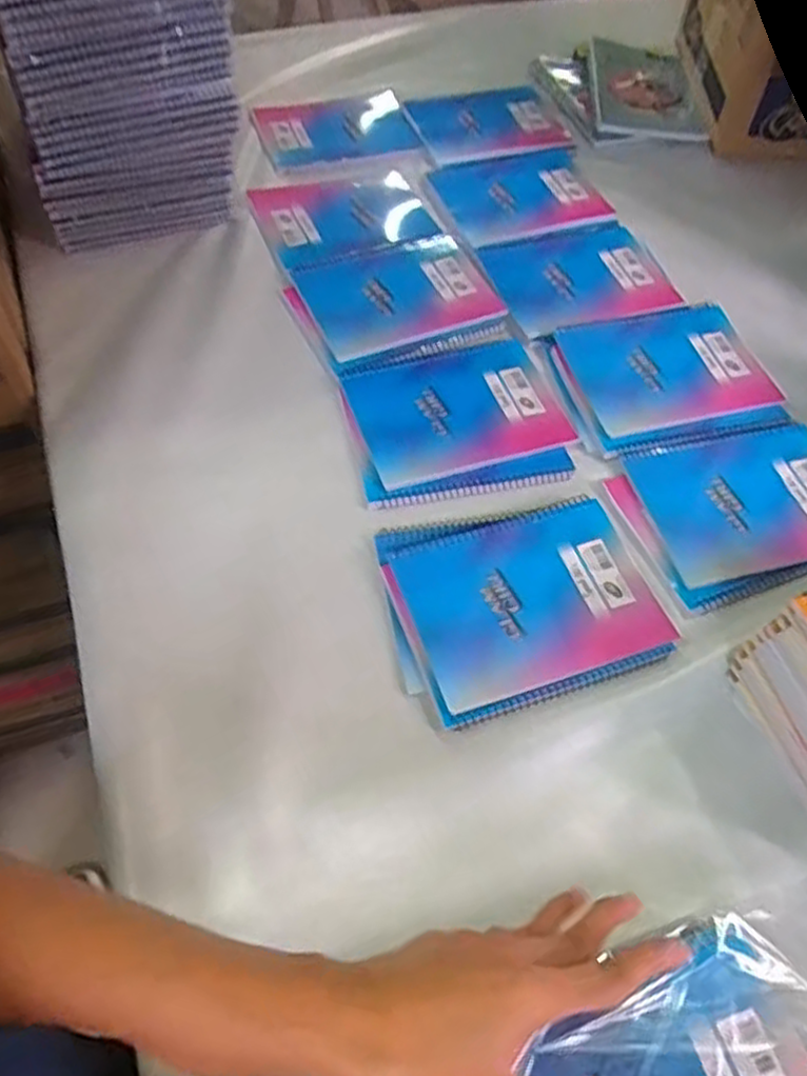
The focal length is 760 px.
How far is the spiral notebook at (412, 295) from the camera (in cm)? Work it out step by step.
Endpoints: (312, 323), (480, 272)
Actual size ~ 19.2 cm
Size in the image = sqrt((480 - 312)**2 + (323 - 272)**2) = 176 px
Distance from the camera = focal length * actual size / size in the image = 760 * 19.2 / 176 = 82.9 cm
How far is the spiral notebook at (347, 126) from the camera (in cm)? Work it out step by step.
Endpoints: (259, 142), (410, 122)
Actual size ~ 20.1 cm
Size in the image = sqrt((410 - 259)**2 + (142 - 122)**2) = 152 px
Distance from the camera = focal length * actual size / size in the image = 760 * 20.1 / 152 = 100.5 cm
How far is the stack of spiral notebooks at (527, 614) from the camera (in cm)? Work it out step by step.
Endpoints: (405, 639), (636, 564)
Actual size ~ 19.7 cm
Size in the image = sqrt((636 - 405)**2 + (639 - 564)**2) = 243 px
Distance from the camera = focal length * actual size / size in the image = 760 * 19.7 / 243 = 61.6 cm
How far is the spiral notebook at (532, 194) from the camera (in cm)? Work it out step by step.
Endpoints: (426, 175), (615, 216)
Actual size ~ 24.1 cm
Size in the image = sqrt((615 - 426)**2 + (216 - 175)**2) = 193 px
Distance from the camera = focal length * actual size / size in the image = 760 * 24.1 / 193 = 94.9 cm
